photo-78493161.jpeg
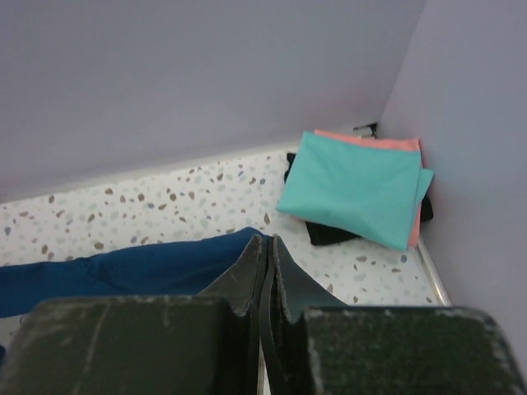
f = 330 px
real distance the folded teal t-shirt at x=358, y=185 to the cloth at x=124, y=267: 46 centimetres
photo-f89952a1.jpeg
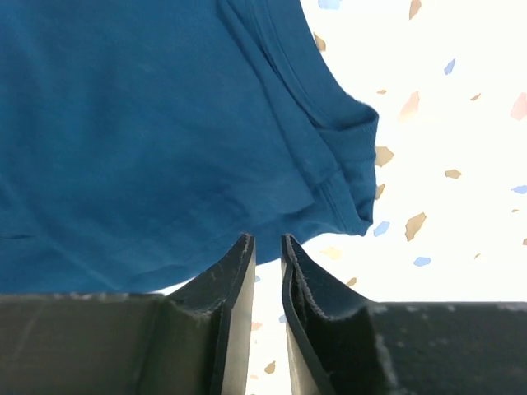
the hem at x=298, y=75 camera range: 18 centimetres
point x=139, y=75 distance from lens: 17 centimetres
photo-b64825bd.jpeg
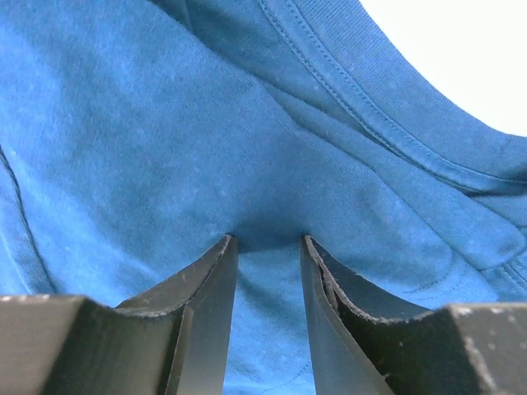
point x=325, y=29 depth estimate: 11 centimetres
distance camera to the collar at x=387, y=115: 12 centimetres
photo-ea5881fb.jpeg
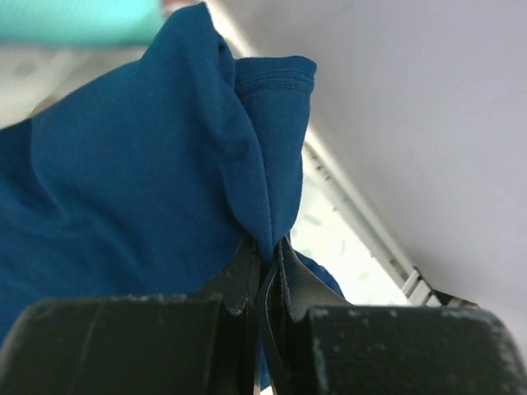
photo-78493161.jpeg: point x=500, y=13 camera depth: 41 centimetres
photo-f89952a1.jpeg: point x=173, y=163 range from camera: 20 centimetres
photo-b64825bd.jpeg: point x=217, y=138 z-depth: 12 centimetres
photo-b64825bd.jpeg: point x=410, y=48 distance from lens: 11 centimetres
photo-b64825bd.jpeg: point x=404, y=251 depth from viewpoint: 15 centimetres
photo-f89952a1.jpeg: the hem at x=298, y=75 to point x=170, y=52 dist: 7 centimetres
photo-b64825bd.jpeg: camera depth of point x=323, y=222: 14 centimetres
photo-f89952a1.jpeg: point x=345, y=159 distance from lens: 21 centimetres
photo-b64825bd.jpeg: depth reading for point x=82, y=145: 12 centimetres
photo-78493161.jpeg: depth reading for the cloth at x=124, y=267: 59 centimetres
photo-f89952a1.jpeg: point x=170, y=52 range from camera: 17 centimetres
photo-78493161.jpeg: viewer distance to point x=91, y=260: 62 centimetres
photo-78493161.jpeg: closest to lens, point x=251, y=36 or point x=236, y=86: point x=251, y=36
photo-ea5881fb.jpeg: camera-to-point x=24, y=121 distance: 17 centimetres
